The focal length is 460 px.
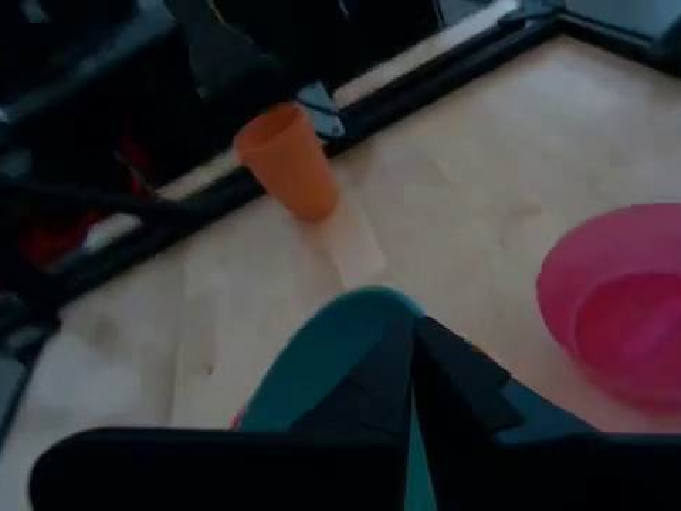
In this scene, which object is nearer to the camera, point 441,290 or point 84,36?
point 441,290

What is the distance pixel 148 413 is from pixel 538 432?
358 millimetres

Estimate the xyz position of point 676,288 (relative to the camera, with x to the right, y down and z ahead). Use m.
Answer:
(0.181, 0.018, 0.238)

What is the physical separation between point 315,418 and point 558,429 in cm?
3.1

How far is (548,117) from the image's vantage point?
14.31 inches

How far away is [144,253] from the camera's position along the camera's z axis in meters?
0.50

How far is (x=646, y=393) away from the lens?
0.688 ft

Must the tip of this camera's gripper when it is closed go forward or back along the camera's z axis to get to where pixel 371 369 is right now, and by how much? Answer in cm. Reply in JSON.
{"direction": "back", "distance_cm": 3.3}

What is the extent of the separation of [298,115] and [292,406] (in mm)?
282

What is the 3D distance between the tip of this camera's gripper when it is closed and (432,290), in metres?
0.21

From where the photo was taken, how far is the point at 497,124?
386 mm

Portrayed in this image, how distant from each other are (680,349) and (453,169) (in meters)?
0.21

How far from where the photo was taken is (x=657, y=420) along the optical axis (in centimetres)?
20.7

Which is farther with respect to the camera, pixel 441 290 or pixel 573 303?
pixel 441 290

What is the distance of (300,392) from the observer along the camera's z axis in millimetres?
200

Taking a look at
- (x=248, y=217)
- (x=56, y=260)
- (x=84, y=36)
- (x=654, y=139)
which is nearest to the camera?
(x=654, y=139)

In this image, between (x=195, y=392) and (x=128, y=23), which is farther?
(x=128, y=23)

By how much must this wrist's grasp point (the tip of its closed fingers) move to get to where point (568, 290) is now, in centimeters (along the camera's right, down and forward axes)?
(11.8, 0.1, 15.5)

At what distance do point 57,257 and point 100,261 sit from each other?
0.10 m

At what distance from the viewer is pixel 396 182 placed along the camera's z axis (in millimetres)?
396

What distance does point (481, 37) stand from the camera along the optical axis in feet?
1.55

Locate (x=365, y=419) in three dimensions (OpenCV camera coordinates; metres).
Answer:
(0.003, 0.021, 0.060)

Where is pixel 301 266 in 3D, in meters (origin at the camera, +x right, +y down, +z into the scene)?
(-0.032, 0.009, 0.382)

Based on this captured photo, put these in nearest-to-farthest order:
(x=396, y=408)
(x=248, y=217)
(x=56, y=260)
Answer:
(x=396, y=408), (x=248, y=217), (x=56, y=260)

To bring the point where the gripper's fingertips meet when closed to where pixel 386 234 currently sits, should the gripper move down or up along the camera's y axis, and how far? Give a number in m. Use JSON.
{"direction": "up", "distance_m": 0.035}

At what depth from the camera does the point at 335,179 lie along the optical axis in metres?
0.44

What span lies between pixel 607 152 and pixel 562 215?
0.06 meters
